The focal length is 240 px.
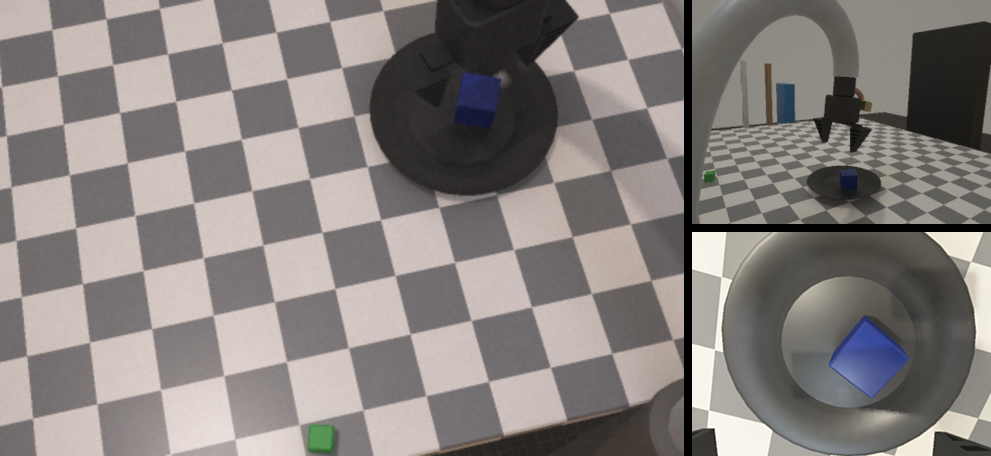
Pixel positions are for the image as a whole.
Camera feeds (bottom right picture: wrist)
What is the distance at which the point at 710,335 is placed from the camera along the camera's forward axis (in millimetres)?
195

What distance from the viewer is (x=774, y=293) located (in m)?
0.175

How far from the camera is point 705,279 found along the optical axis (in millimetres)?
186

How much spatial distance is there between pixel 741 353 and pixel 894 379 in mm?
120

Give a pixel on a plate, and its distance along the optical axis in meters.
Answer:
(822, 305), 0.180 meters

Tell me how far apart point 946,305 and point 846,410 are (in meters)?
0.112

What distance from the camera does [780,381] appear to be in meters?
0.191

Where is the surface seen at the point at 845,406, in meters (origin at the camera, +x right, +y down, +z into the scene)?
(0.003, 0.053, 0.197)

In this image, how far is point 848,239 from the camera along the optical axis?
16.1 cm

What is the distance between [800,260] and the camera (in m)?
0.167

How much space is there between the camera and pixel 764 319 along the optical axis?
0.588ft

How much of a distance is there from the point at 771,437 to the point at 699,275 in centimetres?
14.3

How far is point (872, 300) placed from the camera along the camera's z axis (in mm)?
177

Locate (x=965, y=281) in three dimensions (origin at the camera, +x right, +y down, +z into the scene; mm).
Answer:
(90, -45, 173)

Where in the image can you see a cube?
[868, 358]
